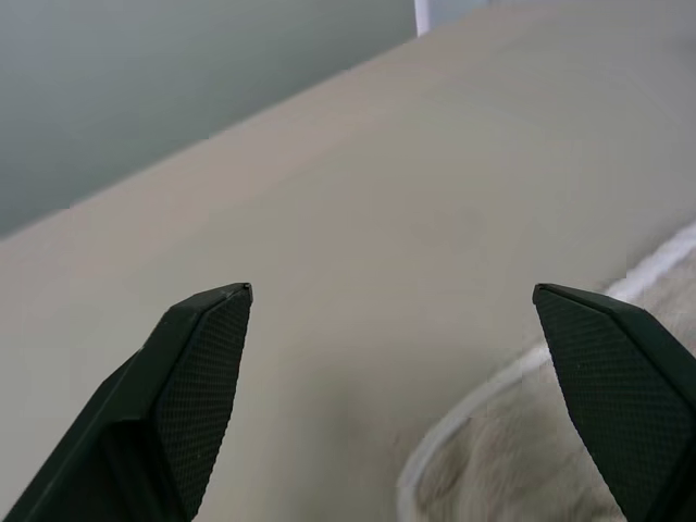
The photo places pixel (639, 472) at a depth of 67 mm.
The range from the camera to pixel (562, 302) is 92 mm.
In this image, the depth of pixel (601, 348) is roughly 77 mm.
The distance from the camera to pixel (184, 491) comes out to 66 mm.
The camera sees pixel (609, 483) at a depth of 75 mm.
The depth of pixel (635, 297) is 203 mm.
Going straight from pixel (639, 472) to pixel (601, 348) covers 20 mm.
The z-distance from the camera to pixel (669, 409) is 61 mm.
